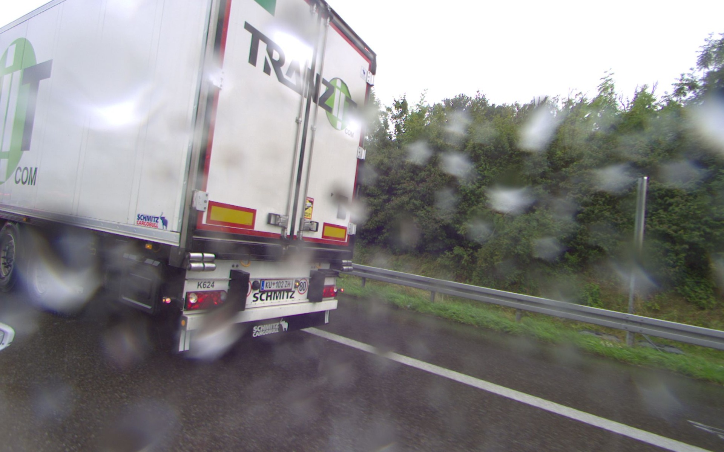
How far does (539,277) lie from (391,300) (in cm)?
555

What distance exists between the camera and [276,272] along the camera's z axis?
13.3 ft

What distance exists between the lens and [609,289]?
10.8 metres

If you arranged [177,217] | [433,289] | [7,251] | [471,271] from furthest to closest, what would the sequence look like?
[471,271] → [433,289] → [7,251] → [177,217]

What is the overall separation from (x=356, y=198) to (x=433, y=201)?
27.9ft

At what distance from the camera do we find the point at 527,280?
11.7 metres

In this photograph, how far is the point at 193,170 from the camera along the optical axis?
3239 millimetres

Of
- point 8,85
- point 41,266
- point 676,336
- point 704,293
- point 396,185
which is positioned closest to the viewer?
point 41,266

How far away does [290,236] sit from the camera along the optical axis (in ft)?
13.2

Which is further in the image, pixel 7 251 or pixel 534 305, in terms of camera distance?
pixel 534 305

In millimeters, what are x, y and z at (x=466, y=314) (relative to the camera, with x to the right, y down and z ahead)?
(2295, 1687, 8328)

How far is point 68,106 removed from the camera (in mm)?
4484

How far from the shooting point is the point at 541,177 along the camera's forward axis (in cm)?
1286

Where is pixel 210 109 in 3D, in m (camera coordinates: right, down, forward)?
(-1.30, -1.04, 3.17)

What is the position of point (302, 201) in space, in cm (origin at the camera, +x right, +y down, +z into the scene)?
(-68, -37, 410)

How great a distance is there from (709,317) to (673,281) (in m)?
1.34

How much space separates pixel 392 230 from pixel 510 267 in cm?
434

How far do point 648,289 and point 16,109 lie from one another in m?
14.3

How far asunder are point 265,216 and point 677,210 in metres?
11.0

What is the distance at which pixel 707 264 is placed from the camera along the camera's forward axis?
9.50 m

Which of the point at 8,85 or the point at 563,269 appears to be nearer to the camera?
the point at 8,85

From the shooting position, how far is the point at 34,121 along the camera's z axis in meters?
4.94

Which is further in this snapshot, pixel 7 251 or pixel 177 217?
pixel 7 251
